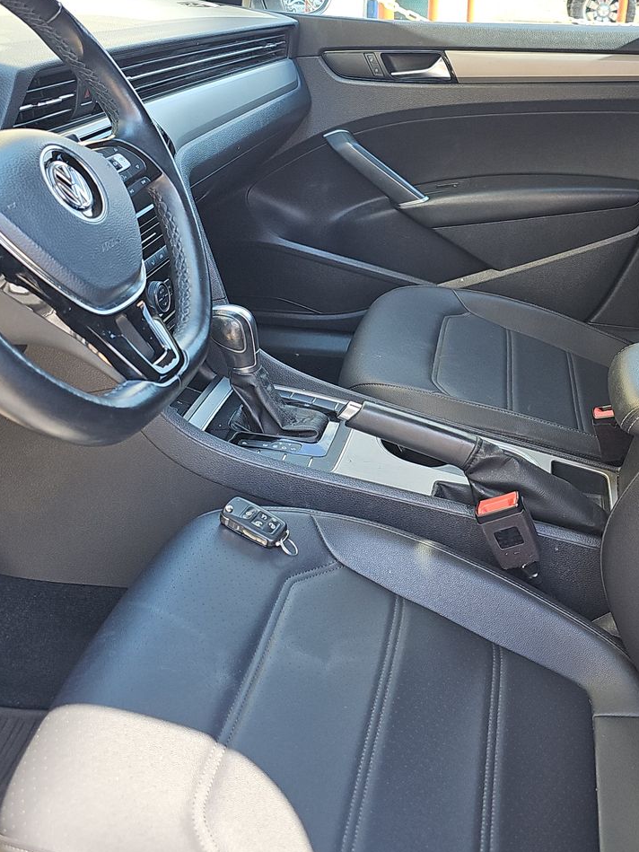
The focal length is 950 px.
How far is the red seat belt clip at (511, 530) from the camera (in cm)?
100.7
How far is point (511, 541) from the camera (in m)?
0.99
